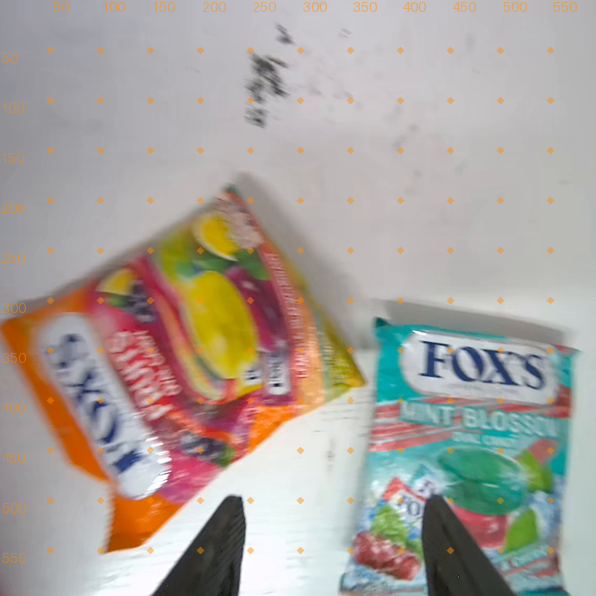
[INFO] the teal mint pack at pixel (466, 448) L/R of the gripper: right
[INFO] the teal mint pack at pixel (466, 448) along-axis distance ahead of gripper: 3.2 inches
